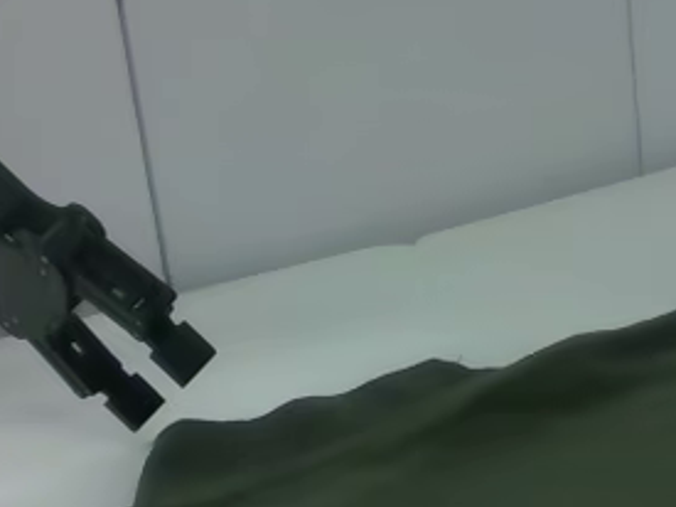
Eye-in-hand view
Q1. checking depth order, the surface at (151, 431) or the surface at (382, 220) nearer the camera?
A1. The surface at (151, 431) is closer to the camera.

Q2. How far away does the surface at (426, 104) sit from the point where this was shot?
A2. Close to 1.024 m.

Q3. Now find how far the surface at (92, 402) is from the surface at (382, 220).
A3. The distance is about 0.344 m.

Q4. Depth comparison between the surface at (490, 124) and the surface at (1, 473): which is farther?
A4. The surface at (490, 124) is further away.

